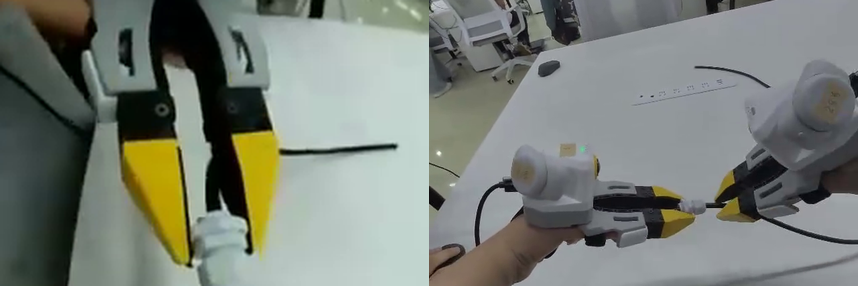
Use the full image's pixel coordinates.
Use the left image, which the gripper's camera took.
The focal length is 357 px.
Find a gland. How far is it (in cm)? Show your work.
Pixel: (222, 249)
Edges: (195, 259), (246, 254)
Size in pixels = √((246 - 195)² + (259 - 254)²) = 51 px
Physical size ≈ 1.9 cm
Distance from the camera = focal length · physical size / size in pixels = 357 · 1.9 / 51 = 13.3 cm
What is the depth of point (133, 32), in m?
0.15
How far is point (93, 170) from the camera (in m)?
0.33
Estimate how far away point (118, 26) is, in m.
0.14
